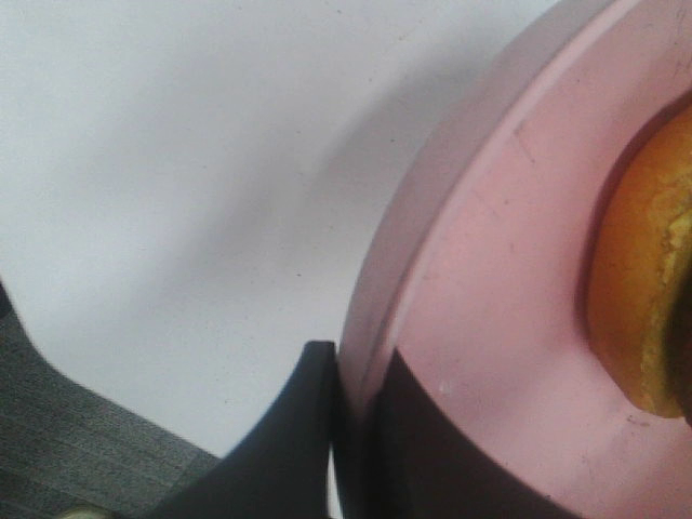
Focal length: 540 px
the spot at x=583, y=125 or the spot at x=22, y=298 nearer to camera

the spot at x=583, y=125

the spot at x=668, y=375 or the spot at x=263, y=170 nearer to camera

the spot at x=668, y=375

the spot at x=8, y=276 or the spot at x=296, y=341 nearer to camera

the spot at x=8, y=276

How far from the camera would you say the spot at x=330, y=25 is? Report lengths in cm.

roughly 22.0 cm

